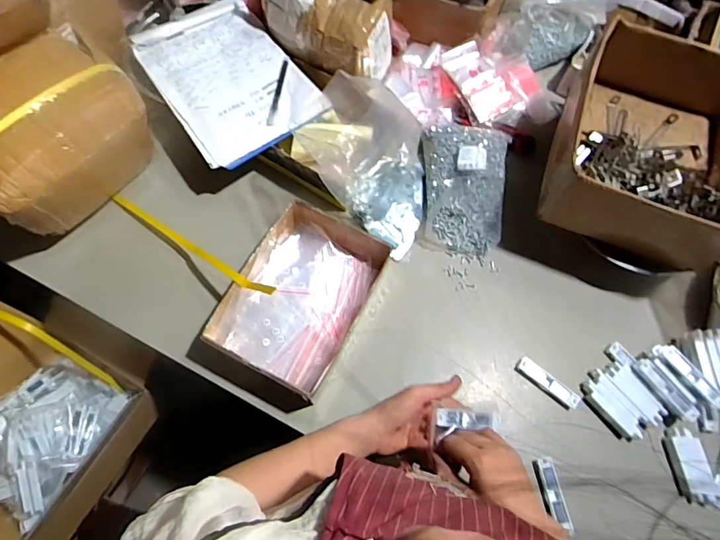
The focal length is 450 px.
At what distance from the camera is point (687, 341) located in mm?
662

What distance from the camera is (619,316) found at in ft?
2.275

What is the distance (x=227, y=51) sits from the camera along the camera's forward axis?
771 mm

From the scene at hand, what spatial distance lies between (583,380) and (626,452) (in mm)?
106

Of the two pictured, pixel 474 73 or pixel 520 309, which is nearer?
pixel 520 309

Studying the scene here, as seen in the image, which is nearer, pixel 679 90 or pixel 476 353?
pixel 476 353

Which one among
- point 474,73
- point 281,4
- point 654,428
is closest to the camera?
point 654,428

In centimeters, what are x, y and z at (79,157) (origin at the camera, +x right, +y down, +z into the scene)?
(-36.8, -14.8, 58.8)

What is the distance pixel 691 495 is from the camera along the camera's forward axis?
1.968 ft

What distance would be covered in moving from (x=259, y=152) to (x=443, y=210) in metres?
0.310

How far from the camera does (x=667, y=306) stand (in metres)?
0.709

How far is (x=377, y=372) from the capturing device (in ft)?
2.156

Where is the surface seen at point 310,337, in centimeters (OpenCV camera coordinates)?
(-7.1, 9.7, 64.6)

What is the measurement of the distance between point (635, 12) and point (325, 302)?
0.880 meters

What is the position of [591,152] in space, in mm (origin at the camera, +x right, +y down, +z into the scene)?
(361, -183, 698)

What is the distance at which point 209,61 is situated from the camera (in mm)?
762

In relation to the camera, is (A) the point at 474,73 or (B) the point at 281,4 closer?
(B) the point at 281,4

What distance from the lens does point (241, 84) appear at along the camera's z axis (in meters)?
0.746

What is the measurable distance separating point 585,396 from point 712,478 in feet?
0.604

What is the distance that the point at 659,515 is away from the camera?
0.597 metres

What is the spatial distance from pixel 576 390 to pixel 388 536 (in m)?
0.470

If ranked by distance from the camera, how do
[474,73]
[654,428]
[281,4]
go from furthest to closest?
[474,73] → [281,4] → [654,428]

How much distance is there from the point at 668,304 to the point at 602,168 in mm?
243
